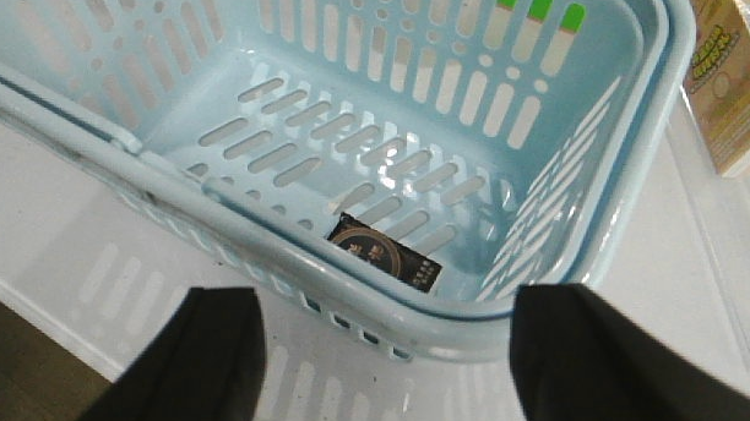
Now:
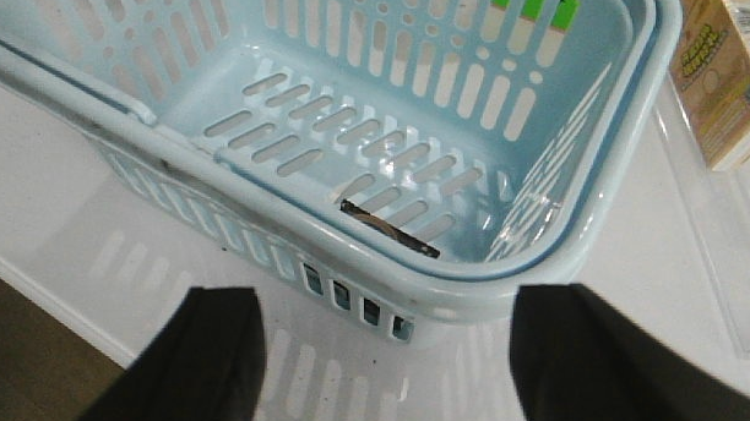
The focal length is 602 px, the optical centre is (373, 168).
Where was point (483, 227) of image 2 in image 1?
[486, 237]
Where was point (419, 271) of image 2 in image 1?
[417, 309]
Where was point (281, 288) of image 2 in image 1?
[279, 304]
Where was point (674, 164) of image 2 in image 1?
[683, 170]
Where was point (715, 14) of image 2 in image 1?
[726, 15]
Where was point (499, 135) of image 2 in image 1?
[502, 142]
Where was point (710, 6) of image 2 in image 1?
[721, 7]
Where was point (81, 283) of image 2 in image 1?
[74, 300]
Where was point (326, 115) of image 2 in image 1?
[324, 122]
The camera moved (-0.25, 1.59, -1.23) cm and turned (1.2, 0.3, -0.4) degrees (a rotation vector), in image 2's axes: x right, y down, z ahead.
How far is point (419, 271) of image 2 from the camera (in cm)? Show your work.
Same point in image 1: (417, 309)
Lens distortion: small
Without the rotation = (417, 309) rotated by (-1.2, -0.3, 0.4) degrees = (413, 323)
Disparity in y = 323 - 271 = 52 px
Pixels from centre = 323 - 168 = 155 px
Depth = (focal length * move down - pixels from centre * move ahead) / disparity = (602 * 1.59 - 155 * (-1.23)) / 52 = (957.18 - (-190.65)) / 52 = 1147.83 / 52 = 22.1 cm
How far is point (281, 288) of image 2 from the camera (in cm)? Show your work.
Same point in image 1: (279, 304)
Lens distortion: small
Without the rotation = (279, 304) rotated by (-1.2, -0.3, 0.4) degrees = (274, 317)
Disparity in y = 317 - 288 = 29 px
Pixels from centre = 317 - 168 = 149 px
Depth = (focal length * move down - pixels from centre * move ahead) / disparity = (602 * 1.59 - 149 * (-1.23)) / 29 = (957.18 - (-183.27)) / 29 = 1140.45 / 29 = 39.3 cm
